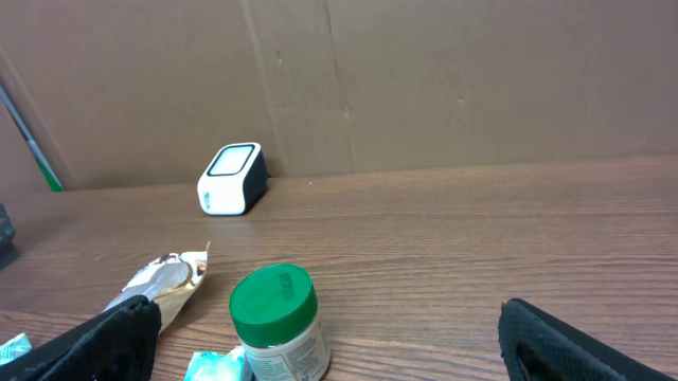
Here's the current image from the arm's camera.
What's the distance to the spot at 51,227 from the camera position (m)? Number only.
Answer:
0.683
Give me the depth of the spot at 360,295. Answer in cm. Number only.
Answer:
36.3
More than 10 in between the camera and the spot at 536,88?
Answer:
yep
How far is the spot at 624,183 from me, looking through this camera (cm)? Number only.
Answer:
46.5
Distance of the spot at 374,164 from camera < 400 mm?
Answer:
nope
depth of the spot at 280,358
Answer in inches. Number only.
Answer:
9.8
